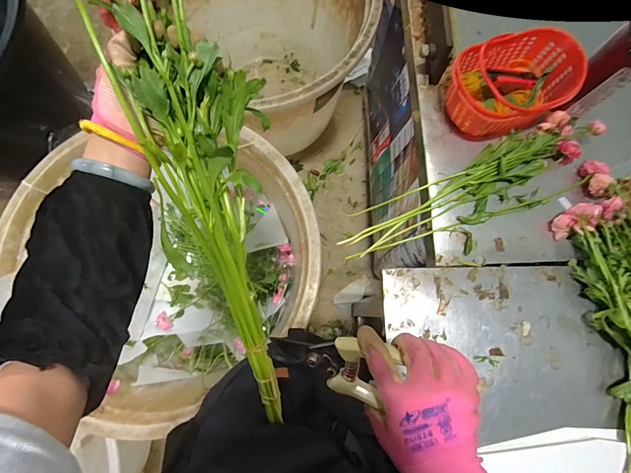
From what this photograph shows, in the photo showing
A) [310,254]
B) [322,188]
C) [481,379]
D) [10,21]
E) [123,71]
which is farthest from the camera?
[322,188]

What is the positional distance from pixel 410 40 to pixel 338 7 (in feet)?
2.249

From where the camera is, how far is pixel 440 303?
0.572 meters

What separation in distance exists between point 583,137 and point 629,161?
12.0 cm

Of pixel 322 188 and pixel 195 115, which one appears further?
pixel 322 188

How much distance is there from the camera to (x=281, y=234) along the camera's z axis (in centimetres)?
106.3

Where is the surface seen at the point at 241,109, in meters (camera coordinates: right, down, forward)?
(-0.066, -0.114, 0.317)

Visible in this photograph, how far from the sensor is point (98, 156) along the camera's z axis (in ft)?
1.017

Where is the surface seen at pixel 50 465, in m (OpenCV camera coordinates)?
(-0.151, 0.130, 0.200)

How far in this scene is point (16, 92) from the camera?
3.476 ft

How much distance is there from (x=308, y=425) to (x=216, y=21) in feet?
4.818

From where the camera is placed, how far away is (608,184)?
58.1 centimetres

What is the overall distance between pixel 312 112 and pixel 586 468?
104.0cm

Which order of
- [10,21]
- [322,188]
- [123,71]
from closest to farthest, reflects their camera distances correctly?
[123,71] < [10,21] < [322,188]

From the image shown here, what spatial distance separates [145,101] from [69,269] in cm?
14.8

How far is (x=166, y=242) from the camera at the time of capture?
1.064ft

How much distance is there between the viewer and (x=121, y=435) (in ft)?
2.376

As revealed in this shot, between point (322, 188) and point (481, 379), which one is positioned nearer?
point (481, 379)

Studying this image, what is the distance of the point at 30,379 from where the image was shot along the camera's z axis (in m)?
0.247

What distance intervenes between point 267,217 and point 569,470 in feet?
2.830

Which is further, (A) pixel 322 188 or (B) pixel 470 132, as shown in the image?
(A) pixel 322 188

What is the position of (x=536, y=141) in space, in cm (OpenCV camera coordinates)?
(37.8, -16.3, 60.4)

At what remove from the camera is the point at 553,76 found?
0.619 m
